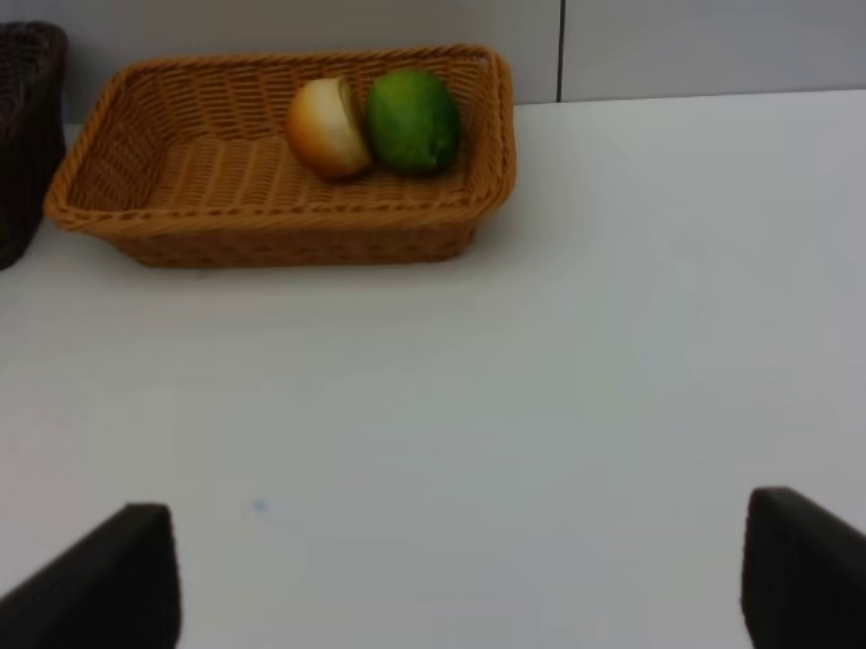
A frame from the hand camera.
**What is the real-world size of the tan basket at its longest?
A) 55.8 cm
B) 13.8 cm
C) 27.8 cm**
C

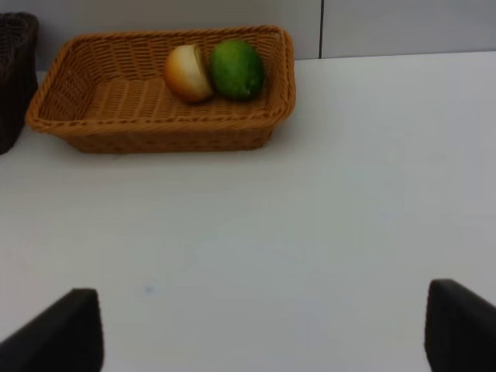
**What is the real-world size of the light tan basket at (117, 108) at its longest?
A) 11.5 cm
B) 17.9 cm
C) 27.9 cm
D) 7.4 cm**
C

